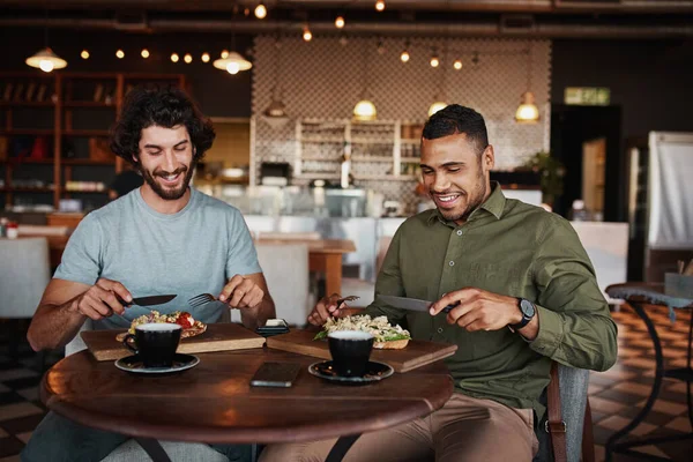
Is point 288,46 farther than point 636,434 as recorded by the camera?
Yes

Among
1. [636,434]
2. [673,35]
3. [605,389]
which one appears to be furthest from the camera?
[673,35]

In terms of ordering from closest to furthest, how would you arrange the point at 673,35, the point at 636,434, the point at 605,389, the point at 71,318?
the point at 71,318
the point at 636,434
the point at 605,389
the point at 673,35

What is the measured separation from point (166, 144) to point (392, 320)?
0.95 meters

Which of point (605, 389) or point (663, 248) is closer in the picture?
point (605, 389)

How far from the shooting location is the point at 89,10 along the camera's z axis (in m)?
9.05

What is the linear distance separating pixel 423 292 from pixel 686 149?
8.53m

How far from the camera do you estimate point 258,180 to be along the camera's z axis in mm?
10234

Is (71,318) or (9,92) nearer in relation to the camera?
(71,318)

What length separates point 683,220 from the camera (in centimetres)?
913

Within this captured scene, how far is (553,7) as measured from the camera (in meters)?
7.73

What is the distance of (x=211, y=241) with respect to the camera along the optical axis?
86.7 inches

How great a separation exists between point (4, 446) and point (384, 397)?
103 inches

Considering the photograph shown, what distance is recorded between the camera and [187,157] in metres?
2.19

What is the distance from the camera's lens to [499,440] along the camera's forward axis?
5.08 ft

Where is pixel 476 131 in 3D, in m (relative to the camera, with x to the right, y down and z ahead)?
(0.40, -0.30, 1.96)

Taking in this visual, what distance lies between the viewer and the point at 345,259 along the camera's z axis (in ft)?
26.1

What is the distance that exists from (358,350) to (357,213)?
676 cm

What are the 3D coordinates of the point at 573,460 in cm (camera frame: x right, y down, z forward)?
(62, 63, 175)

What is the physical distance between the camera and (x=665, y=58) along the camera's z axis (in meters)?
9.85

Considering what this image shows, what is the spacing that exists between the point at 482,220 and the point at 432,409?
0.93 metres

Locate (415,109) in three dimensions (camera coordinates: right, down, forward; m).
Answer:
(1.09, -1.93, 10.16)

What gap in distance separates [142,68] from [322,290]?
5.67m
